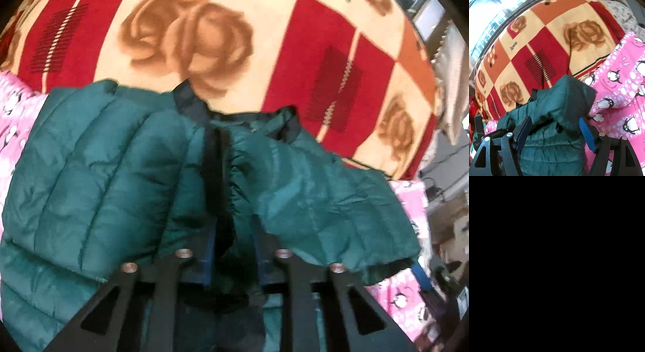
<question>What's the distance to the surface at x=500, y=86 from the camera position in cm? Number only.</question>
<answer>45.6</answer>
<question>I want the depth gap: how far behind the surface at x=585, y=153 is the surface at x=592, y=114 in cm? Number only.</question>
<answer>8.2</answer>
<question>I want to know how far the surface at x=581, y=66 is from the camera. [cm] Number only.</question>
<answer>32.1</answer>
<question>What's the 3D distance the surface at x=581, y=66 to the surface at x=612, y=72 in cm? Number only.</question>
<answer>12.6</answer>
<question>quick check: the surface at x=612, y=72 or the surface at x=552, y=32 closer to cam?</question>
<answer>surface at x=612, y=72</answer>
